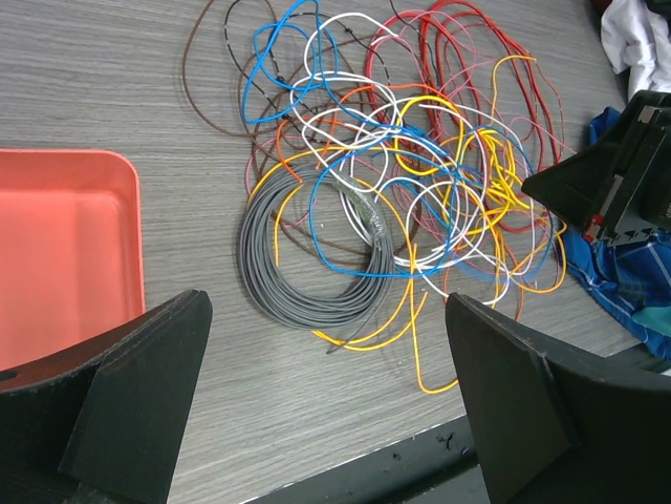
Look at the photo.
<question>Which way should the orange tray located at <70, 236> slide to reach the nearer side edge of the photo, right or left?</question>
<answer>Left.</answer>
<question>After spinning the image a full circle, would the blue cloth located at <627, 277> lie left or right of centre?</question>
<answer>Right.</answer>
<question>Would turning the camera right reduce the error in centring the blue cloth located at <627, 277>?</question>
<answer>Yes.</answer>
